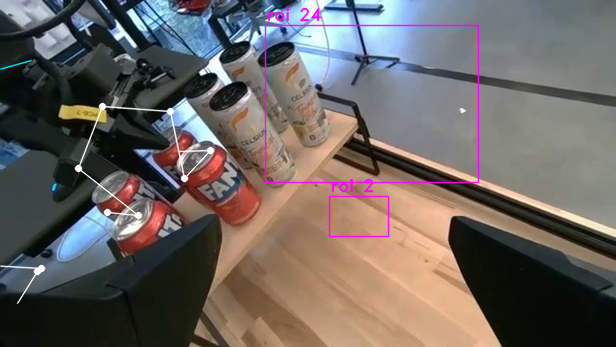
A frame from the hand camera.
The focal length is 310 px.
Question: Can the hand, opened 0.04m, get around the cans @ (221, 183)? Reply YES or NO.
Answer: NO

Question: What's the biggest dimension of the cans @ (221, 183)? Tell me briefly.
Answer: My estimate is 0.126m.

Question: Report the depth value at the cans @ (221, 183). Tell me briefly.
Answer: 0.391m.

